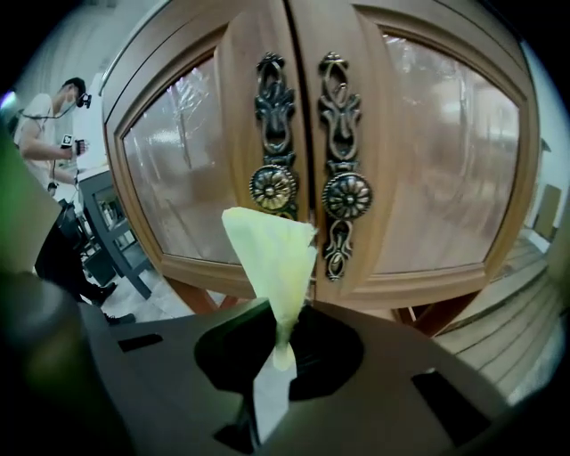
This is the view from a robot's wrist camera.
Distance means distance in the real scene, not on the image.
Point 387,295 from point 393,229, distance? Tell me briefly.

Just about 7.2 cm.

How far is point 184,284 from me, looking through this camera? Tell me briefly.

It's roughly 24.2 cm from the lens.

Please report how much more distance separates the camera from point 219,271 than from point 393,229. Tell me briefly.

Point 219,271 is 6.4 cm farther back.

